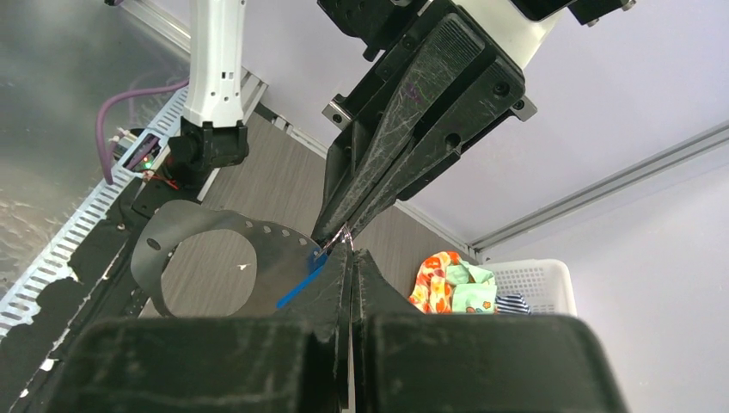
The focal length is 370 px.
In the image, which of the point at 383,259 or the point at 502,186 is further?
the point at 502,186

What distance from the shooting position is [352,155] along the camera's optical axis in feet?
0.642

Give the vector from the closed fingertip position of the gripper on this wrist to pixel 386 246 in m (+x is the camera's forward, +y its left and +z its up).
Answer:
(0.671, -0.061, -0.060)

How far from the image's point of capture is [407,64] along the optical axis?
0.186 m

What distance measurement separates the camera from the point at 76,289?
437 millimetres

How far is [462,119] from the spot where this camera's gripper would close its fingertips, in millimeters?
86

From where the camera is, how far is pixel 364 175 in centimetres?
17.4

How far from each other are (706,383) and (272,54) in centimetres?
93.6

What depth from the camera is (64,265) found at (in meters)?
0.440

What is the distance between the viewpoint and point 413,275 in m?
0.831

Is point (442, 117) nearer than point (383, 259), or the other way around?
point (442, 117)

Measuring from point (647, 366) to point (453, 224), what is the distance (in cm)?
53.0

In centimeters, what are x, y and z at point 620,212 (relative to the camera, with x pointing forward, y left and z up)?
(81.1, -57.3, -0.4)

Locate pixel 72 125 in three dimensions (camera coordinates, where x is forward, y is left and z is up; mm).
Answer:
(519, 405, 121)

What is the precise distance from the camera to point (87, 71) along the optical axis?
567 mm

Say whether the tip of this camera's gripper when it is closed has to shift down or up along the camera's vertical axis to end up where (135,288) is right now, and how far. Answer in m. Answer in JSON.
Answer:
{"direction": "down", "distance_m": 0.082}

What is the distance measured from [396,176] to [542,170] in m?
0.802

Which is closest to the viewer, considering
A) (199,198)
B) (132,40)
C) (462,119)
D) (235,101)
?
(462,119)

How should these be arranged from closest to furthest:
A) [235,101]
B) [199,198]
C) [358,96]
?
[358,96] < [235,101] < [199,198]

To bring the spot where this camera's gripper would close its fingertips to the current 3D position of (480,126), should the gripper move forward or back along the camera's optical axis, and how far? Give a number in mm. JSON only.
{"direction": "forward", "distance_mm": 31}

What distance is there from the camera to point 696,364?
0.587m

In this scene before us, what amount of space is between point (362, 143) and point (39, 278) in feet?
1.452

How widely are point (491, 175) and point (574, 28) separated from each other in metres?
0.356

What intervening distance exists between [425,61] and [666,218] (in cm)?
80.7

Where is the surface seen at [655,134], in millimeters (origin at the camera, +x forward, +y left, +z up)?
(750, -603, 156)

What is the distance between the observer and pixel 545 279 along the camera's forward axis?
80.9cm

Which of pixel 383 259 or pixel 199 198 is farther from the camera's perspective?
pixel 383 259
